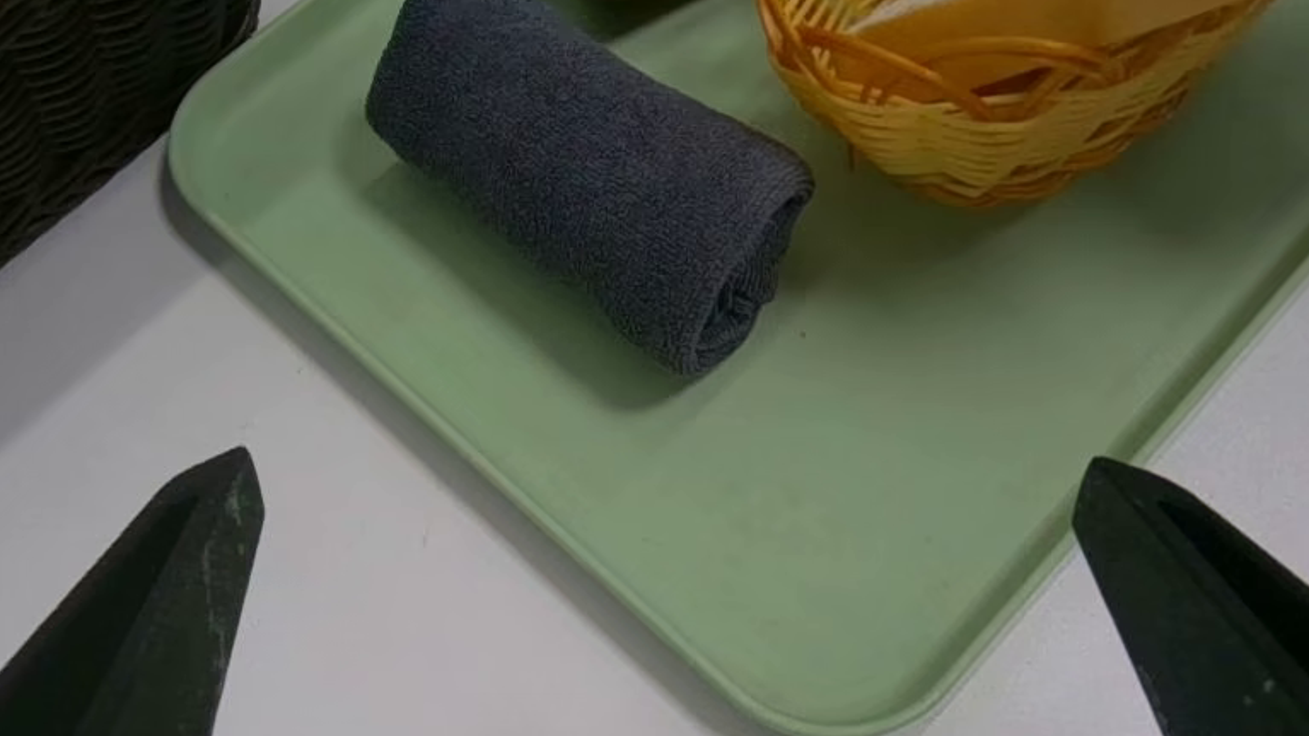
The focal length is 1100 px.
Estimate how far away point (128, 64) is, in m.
0.29
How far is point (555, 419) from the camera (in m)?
0.29
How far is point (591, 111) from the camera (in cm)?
26.3
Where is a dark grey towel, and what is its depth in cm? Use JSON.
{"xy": [628, 185], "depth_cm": 25.6}
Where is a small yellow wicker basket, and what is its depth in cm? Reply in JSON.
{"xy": [985, 147], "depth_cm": 25.7}
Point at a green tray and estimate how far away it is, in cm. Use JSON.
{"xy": [811, 501], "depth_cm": 27.6}
